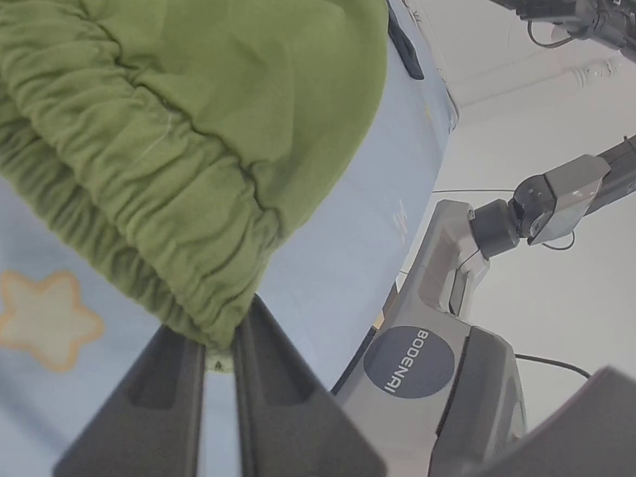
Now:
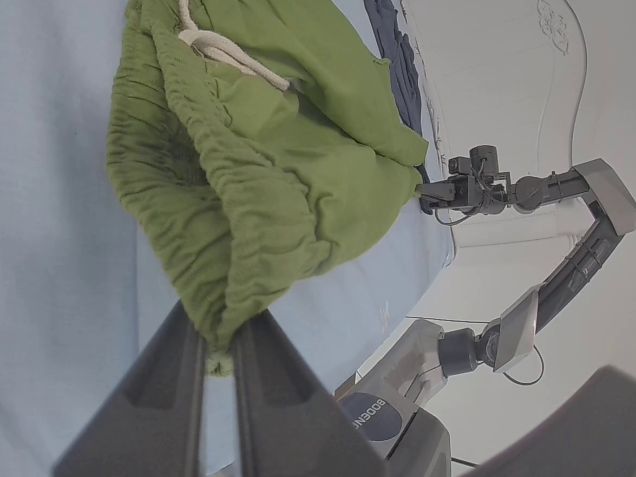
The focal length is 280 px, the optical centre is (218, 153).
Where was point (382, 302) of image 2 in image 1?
[393, 207]
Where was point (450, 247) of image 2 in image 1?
[451, 109]
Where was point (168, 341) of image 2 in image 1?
on the gripper
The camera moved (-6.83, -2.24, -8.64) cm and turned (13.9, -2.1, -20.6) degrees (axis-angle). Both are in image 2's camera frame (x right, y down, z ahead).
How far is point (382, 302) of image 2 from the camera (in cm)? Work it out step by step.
In image 1: (393, 207)
Lens distortion: too large to triangulate
Depth by eye: about 30.7 cm
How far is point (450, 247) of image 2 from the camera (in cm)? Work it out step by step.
In image 1: (451, 109)
Lens distortion: too large to triangulate
Depth by eye: about 69.6 cm
